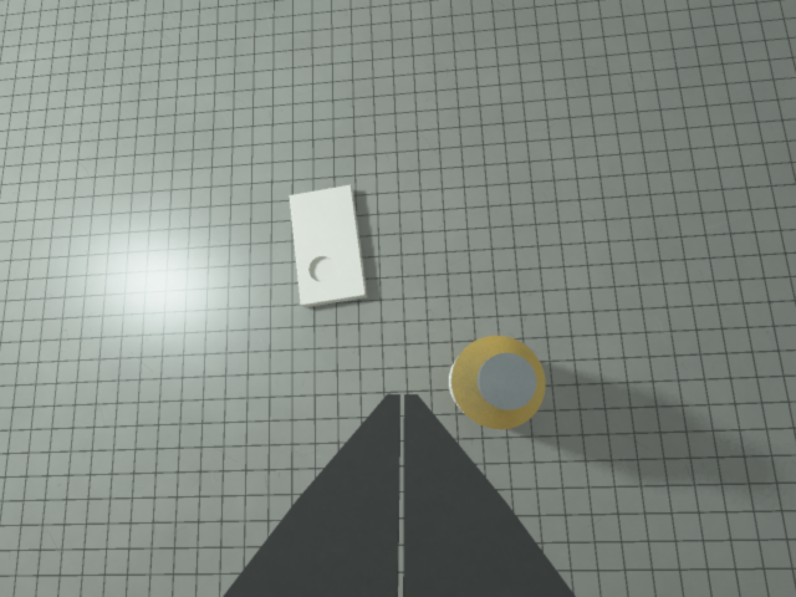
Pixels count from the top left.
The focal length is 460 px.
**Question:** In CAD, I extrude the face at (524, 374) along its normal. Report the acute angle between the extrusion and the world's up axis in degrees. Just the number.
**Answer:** 0

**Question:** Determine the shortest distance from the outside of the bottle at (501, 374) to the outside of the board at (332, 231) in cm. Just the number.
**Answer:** 9.2

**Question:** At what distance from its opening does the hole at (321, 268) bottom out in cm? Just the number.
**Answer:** 0.5

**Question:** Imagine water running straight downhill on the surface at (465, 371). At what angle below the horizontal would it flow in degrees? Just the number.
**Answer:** 59

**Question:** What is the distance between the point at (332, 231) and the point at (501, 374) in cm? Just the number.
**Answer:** 21.3

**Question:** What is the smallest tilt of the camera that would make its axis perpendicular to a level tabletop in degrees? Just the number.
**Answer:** 12

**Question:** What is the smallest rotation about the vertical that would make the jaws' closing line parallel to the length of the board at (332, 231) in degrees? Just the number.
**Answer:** 81

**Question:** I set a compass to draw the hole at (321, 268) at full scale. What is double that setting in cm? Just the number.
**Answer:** 2.3

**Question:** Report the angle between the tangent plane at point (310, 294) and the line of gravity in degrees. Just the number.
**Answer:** 90

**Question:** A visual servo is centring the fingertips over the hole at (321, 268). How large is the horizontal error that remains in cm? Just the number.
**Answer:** 13.7

